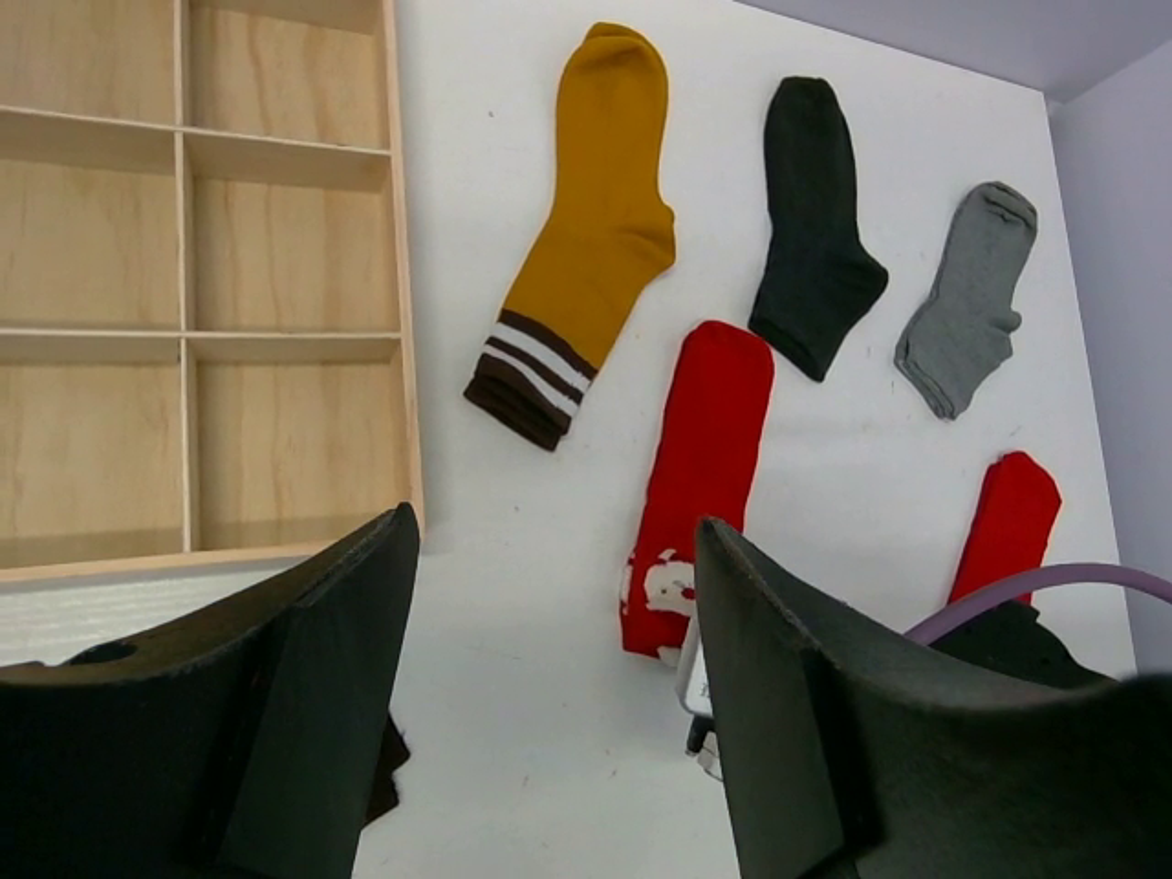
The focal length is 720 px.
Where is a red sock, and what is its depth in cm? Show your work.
Position in the image: (718, 398)
Endpoints: (659, 656), (737, 328)
Apparent size = sqrt((737 - 659)**2 + (656 - 328)**2) = 337 px
Actual size ~ 24.2 cm
Distance from the camera = focal length * actual size / apparent size = 720 * 24.2 / 337 = 51.7 cm
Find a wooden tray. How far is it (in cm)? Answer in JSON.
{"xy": [209, 358], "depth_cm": 39.1}
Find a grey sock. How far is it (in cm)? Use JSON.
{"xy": [954, 343], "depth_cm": 62.1}
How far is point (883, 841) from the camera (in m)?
0.062
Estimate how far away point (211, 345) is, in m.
0.371
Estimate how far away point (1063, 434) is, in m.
0.675
